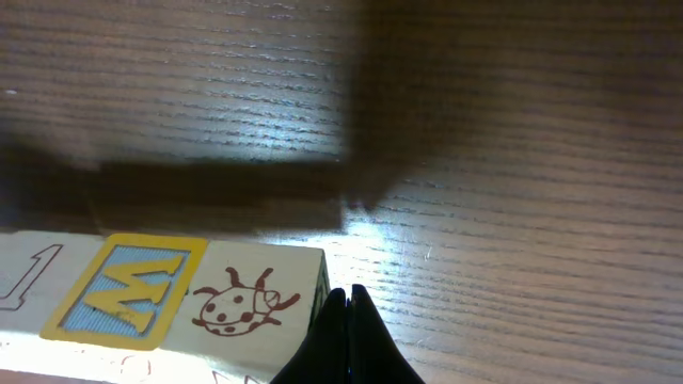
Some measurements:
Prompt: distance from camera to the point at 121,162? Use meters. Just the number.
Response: 0.115

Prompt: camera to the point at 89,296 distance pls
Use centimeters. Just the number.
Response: 9.8

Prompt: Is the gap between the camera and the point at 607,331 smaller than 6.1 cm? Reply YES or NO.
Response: NO

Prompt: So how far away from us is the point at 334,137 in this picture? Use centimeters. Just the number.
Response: 10.3

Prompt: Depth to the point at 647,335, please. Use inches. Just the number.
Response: 4.8

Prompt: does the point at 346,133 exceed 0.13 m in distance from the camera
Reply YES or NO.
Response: NO

